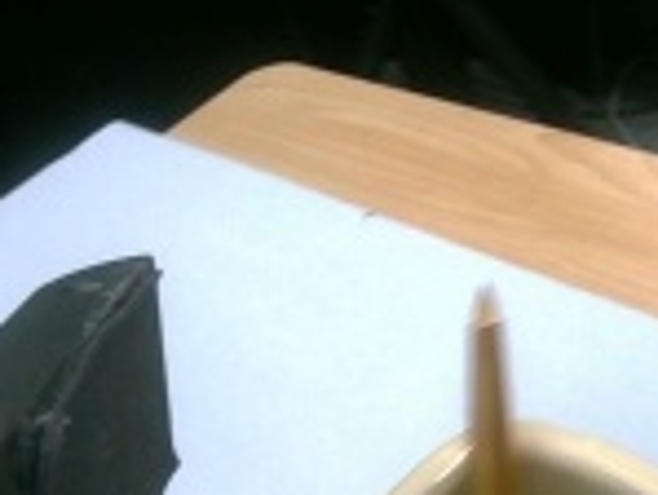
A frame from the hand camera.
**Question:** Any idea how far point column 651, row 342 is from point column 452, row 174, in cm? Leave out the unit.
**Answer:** 15.7

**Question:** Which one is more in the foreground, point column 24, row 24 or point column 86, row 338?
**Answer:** point column 86, row 338

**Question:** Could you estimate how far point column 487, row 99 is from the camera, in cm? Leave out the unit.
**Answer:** 160.3

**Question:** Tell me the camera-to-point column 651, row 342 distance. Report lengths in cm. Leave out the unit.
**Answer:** 30.6

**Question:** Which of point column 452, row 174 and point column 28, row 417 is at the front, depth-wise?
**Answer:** point column 28, row 417

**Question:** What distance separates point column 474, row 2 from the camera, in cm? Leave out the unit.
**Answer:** 151.1

